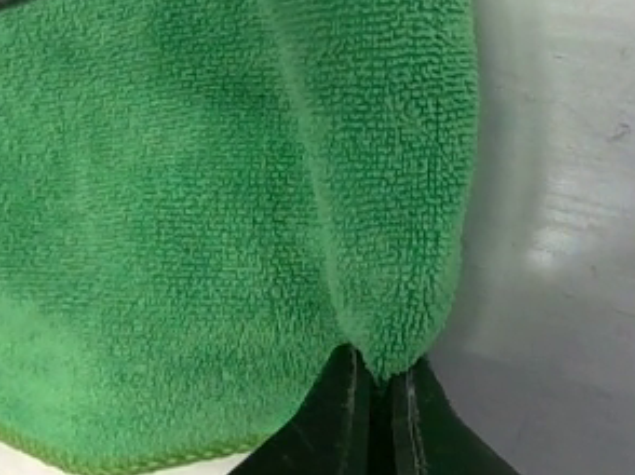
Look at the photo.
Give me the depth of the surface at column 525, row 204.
I'd say 5.3 in.

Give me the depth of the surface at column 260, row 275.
I'd say 6.1 in.

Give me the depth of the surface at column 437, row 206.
I'd say 5.2 in.

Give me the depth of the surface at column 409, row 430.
I'd say 4.0 in.

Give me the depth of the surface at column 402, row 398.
I'd say 4.6 in.

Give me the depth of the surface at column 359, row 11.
I'd say 5.1 in.

